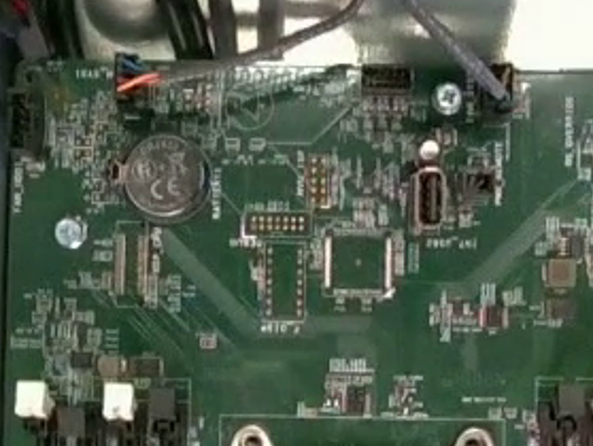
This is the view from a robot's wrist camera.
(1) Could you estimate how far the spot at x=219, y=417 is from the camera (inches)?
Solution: 8.3 in
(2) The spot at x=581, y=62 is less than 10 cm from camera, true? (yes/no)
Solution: No
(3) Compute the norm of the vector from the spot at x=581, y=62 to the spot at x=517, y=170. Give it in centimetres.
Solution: 4.0 cm
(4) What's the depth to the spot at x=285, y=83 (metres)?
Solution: 0.216 m
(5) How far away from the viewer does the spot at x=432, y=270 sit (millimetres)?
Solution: 210 mm
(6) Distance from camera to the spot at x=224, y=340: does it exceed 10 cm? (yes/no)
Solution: Yes
